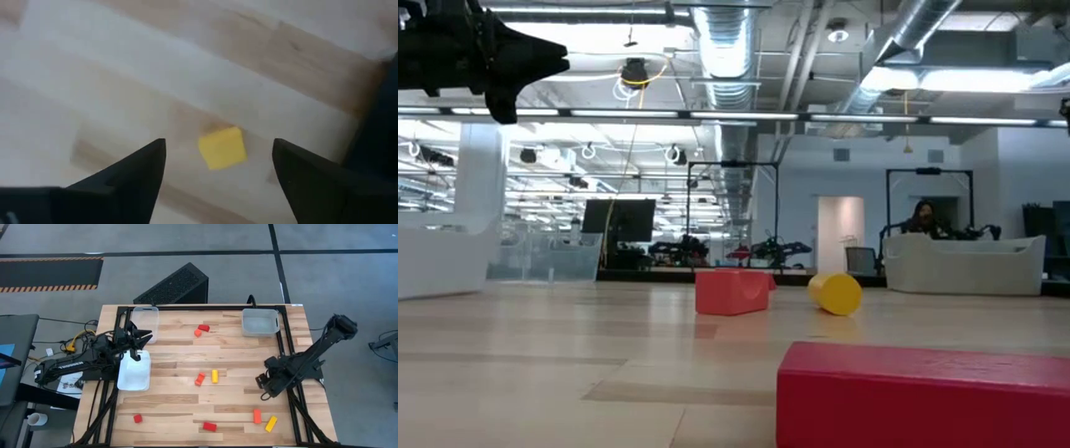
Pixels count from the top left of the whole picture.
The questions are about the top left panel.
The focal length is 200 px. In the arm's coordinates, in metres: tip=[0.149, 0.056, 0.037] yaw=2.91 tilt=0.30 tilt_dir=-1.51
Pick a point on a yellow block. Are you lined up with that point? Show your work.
Yellow block: pixel (221, 148)
Where the gripper would land: (220, 133)
Error right in the picture ≈ 0.001 m
Error up in the picture ≈ -0.012 m
Picture right, in the arm's axes = (cos(yaw), sin(yaw)) = (cos(2.91), sin(2.91)) = (-0.973, 0.230)
Picture up, in the arm's axes = (-sin(yaw), cos(yaw)) = (-0.230, -0.973)
Move = error right × picture right + error up × picture up = 0.001 × (-0.973, 0.230) + (-0.012) × (-0.230, -0.973) = (0.002, 0.012) m
New position = tip + move = (0.149, 0.056) + (0.002, 0.012) = (0.151, 0.068) m
Distance to move = √(0.002² + 0.012²) = 0.012 m
Lined up (within 0.02 m)? 0.012 < 0.02, so yes
